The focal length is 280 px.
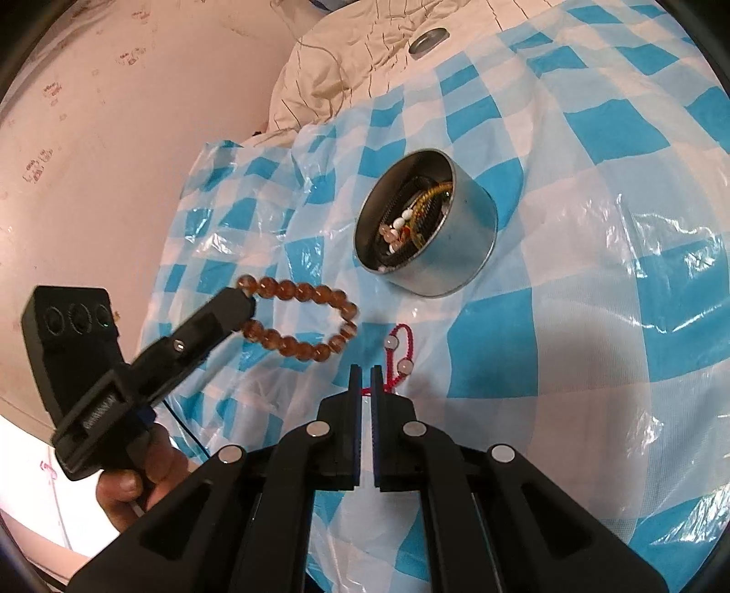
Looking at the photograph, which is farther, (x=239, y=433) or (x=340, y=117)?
(x=340, y=117)

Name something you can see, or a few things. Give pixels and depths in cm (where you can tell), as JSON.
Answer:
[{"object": "red cord bracelet", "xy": [402, 351]}, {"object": "amber bead bracelet", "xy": [300, 292]}, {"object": "wall", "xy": [91, 136]}, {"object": "round metal tin", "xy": [461, 255], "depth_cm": 16.2}, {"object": "blue-and-white checked plastic sheet", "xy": [593, 273], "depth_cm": 9.8}]

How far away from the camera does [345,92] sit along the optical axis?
0.587m

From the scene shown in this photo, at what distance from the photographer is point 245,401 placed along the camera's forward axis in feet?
1.007

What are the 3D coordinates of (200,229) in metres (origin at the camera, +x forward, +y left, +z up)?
(0.435, 0.304, 0.139)

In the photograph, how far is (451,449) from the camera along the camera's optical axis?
69 mm

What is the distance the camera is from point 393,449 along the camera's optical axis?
0.244 ft

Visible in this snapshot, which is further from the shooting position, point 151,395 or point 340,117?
point 340,117

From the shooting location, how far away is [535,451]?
0.098 meters

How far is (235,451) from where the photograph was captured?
6.6cm

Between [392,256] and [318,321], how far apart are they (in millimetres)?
140

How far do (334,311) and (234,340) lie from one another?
17.6 centimetres

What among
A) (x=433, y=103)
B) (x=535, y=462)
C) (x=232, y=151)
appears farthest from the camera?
(x=232, y=151)

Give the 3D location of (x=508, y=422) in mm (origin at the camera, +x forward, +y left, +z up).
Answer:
(117, -70, -58)

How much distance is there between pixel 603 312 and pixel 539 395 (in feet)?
0.163

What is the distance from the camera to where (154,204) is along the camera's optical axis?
606mm

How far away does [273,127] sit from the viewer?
62.2 centimetres

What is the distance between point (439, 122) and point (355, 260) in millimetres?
177
